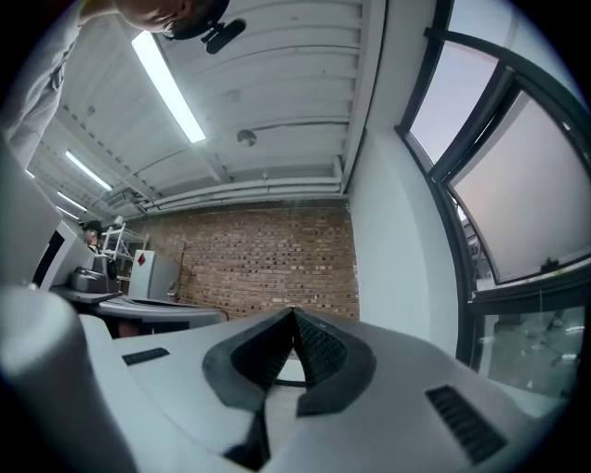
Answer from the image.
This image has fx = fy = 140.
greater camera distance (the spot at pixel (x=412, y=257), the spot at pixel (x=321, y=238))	spot at pixel (x=321, y=238)
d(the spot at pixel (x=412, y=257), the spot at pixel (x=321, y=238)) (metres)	1.23
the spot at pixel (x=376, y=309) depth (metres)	1.05
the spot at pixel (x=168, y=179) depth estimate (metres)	2.01
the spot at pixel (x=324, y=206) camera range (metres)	2.03
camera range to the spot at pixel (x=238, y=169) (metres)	1.99
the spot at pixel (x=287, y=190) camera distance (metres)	1.86
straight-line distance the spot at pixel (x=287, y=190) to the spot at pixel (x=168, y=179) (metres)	2.32
